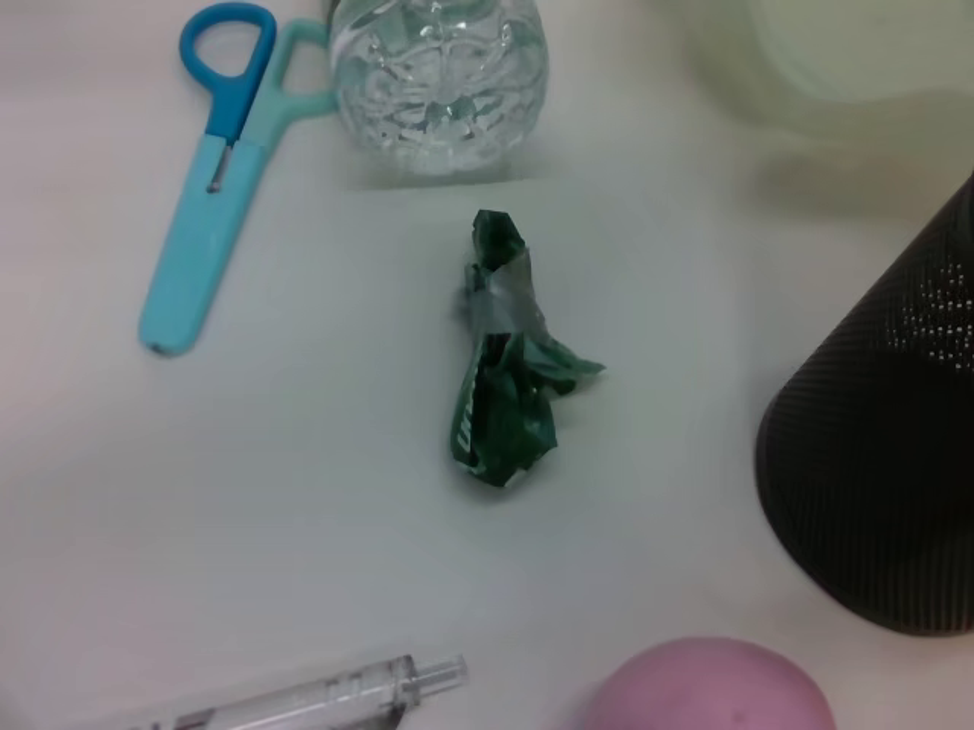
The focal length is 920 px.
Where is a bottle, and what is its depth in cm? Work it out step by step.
Position in the image: (442, 79)
Opposite edges: (335, 87), (545, 87)
Size in the image = 545 - 335 = 210 px
Real size: about 5.7 cm
Depth = focal length * real size / size in the image = 920 * 5.7 / 210 = 25.0 cm
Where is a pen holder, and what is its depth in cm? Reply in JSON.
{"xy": [868, 434], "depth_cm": 19.6}
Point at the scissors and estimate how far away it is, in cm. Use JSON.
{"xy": [251, 113], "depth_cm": 27.4}
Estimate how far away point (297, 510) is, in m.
0.223
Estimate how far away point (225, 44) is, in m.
0.291
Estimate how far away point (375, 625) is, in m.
0.212
